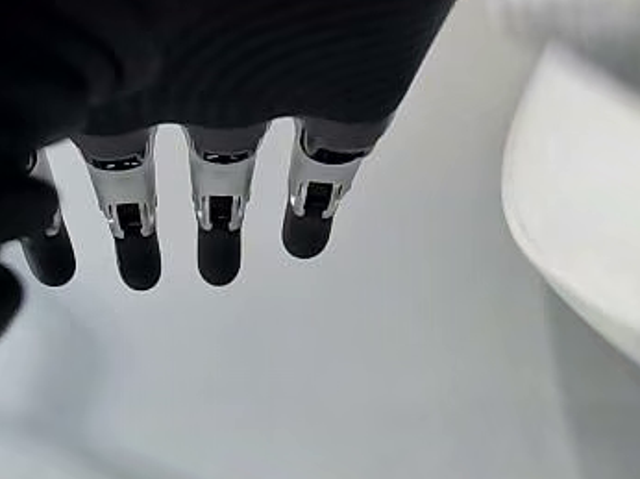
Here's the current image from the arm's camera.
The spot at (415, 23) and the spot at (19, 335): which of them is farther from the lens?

the spot at (19, 335)

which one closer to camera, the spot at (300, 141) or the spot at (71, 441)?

the spot at (300, 141)

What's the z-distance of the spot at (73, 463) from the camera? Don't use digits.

forty-seven centimetres

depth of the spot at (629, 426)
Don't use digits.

fifty-one centimetres

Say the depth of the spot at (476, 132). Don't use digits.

fifty-one centimetres

